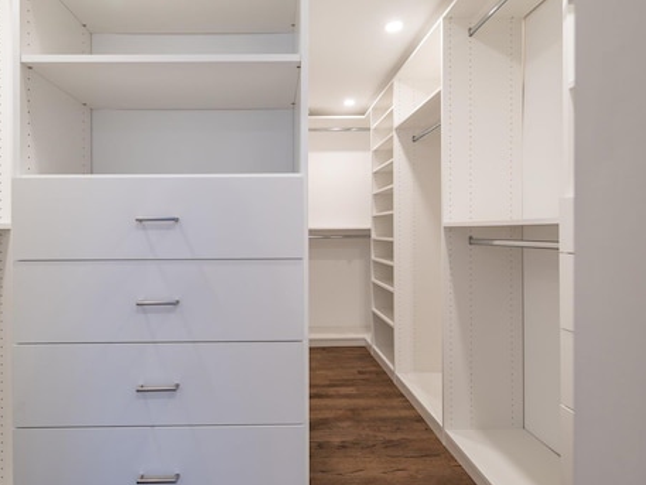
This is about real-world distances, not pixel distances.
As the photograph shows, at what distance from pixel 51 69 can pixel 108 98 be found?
248 millimetres

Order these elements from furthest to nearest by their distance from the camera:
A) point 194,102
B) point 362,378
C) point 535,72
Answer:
point 362,378 > point 535,72 > point 194,102

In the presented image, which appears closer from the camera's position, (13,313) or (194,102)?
(13,313)

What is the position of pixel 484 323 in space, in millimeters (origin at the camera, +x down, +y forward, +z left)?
(376, 2014, -740)

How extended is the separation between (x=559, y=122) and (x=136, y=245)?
1.70 m

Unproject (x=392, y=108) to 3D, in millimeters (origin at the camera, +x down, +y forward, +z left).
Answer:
(-977, 2994, -484)

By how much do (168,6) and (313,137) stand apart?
243cm

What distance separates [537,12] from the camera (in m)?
1.88

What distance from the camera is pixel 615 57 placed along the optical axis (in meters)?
0.28

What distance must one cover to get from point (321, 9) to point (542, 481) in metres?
2.28

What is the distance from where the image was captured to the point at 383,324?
3457 mm

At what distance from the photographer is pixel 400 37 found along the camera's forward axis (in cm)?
243

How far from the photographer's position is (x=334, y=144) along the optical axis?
3.75 m

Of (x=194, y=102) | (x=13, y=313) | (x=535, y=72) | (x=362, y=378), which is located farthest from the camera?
(x=362, y=378)

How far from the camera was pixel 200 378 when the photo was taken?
1121 millimetres

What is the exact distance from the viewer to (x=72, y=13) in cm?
131

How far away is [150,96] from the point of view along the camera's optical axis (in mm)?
1366

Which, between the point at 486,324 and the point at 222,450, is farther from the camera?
the point at 486,324

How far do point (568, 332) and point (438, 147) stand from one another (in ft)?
6.17

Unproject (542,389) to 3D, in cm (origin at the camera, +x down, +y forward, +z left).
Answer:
(64, 190, -94)

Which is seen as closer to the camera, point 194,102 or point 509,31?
point 194,102

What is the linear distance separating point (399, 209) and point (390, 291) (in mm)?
705

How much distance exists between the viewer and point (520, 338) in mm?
2033
